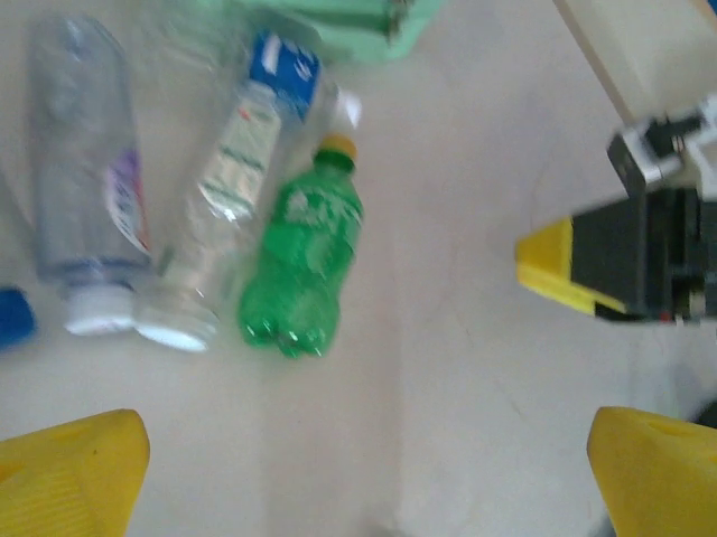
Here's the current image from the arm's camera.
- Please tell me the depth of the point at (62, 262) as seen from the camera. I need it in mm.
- 217 mm.
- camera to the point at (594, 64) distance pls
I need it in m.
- 0.642 m.
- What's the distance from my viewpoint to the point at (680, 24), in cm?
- The camera is 59.3 cm from the point at (680, 24).
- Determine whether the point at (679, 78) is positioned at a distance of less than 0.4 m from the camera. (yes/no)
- No
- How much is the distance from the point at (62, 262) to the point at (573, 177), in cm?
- I get 51.5 cm.
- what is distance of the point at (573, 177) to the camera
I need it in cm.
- Approximately 52.1 cm.
